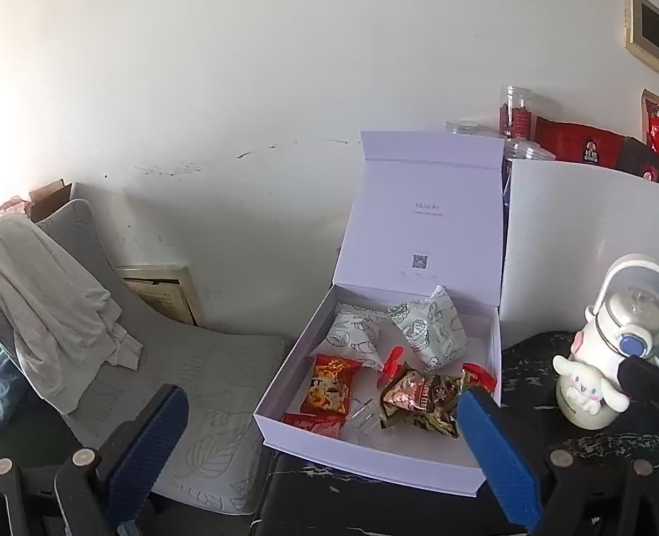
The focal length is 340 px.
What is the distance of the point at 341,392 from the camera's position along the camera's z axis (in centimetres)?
34.2

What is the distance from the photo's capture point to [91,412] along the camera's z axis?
54.1 cm

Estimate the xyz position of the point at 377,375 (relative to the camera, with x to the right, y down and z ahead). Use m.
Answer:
(0.057, 0.125, 0.374)

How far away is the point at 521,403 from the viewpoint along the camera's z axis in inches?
12.43

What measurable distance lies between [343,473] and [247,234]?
1.925 ft

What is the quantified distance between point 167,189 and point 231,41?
1.258ft

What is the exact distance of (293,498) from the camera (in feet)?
0.854

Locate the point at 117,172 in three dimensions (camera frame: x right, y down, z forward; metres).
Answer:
(-0.553, -0.260, 0.725)

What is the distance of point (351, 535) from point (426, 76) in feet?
2.153

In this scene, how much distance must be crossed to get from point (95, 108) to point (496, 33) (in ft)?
3.000

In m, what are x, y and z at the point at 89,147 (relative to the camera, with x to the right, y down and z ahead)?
(-0.651, -0.341, 0.696)

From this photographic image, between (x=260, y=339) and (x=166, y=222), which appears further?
(x=260, y=339)

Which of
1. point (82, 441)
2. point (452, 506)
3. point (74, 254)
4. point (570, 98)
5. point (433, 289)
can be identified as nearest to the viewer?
point (452, 506)

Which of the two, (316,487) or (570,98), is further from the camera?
(570,98)

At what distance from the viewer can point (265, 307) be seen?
865mm

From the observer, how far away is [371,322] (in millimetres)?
392

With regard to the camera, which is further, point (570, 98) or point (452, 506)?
point (570, 98)

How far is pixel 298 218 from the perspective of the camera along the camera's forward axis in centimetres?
71.0

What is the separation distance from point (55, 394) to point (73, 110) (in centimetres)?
72.9

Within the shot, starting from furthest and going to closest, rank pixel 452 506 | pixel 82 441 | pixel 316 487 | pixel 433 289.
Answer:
pixel 82 441 > pixel 433 289 > pixel 316 487 > pixel 452 506

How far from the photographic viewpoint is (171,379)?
28.63 inches

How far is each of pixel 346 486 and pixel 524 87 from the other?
26.07 inches

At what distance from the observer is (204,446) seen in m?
0.588
